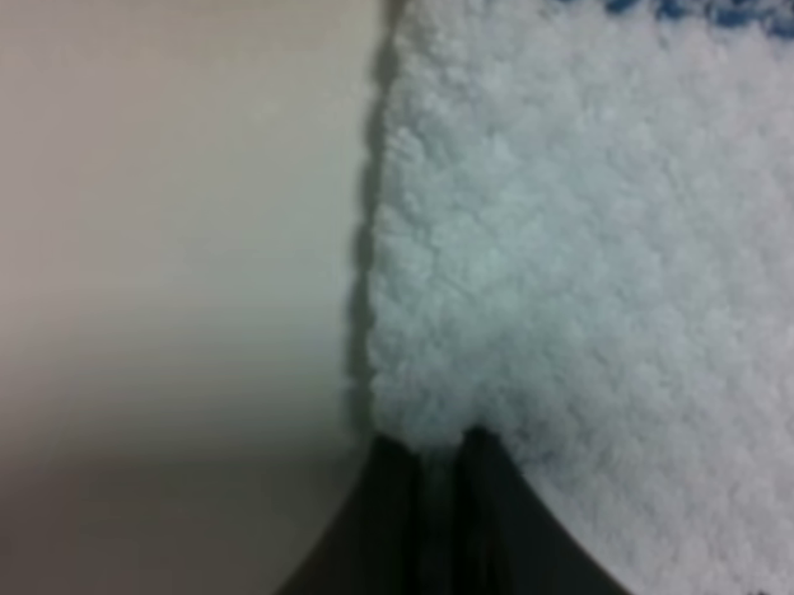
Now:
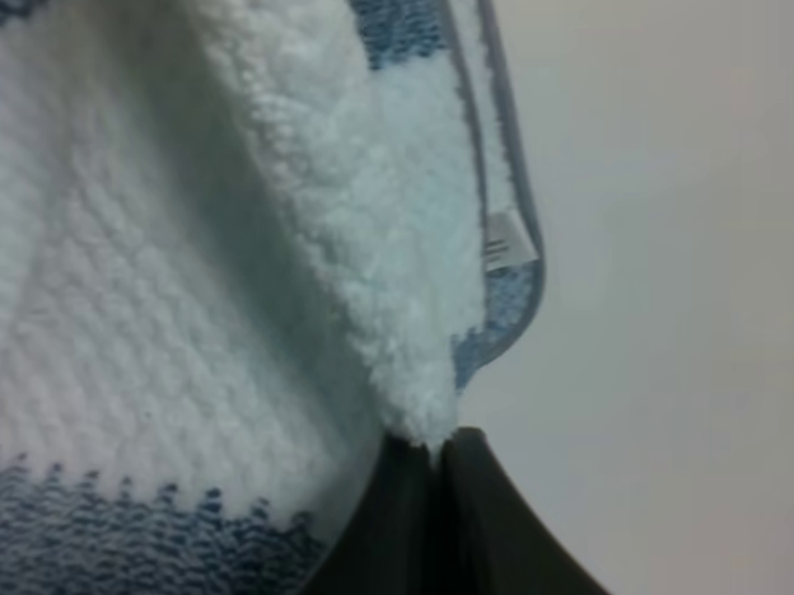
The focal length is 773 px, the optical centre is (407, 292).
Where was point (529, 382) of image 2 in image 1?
out of view
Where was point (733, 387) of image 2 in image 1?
out of view
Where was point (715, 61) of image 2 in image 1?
out of view
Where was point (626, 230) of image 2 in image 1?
out of view
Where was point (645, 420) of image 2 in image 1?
out of view
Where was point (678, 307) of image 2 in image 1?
out of view
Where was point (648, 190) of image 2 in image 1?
out of view
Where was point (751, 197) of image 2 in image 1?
out of view
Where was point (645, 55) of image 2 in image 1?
out of view
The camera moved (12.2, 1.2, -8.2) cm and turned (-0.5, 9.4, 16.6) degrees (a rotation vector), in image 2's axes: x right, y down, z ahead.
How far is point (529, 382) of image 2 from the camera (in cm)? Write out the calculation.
Same point in image 1: out of view, so can't triangulate
Estimated depth ≈ 29.9 cm
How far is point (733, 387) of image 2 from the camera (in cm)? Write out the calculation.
Same point in image 1: out of view, so can't triangulate
Estimated depth ≈ 35.1 cm
